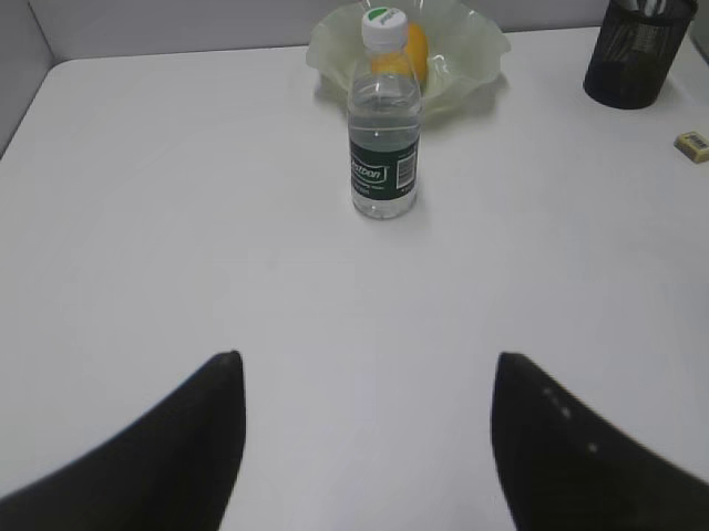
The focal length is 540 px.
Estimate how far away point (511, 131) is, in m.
0.566
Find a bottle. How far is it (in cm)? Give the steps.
Location: (384, 94)
Endpoints: (348, 113), (419, 113)
Size in the image = 419 − 348 = 71 px
Real size ≈ 5.4 cm
Depth = focal length × real size / size in the image = 540 × 5.4 / 71 = 41.1 cm
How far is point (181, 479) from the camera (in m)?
0.084
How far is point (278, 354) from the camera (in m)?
0.391
